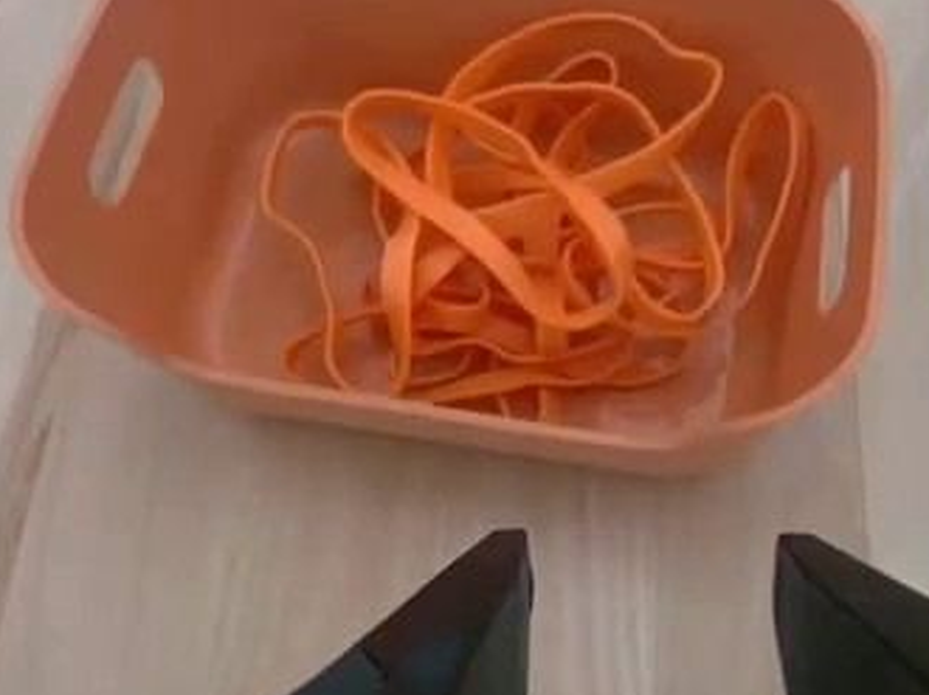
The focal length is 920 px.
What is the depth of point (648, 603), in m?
0.197
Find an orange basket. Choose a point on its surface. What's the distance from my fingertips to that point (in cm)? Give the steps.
Where the fingertips would meet: at (660, 572), depth ≈ 10.9 cm
Orange basket: at (282, 7), depth ≈ 20.7 cm
Ahead = object depth − fingertip depth = 20.7 − 10.9 = 9.8 cm
Right of the fingertips ≈ -7.6 cm
Down from the fingertips ≈ -11.2 cm
Distance = √(ahead² + right² + down²) = √(9.8² + (-7.6)² + (-11.2)²) = 16.7 cm
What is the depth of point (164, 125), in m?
0.198
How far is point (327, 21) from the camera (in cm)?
21.1
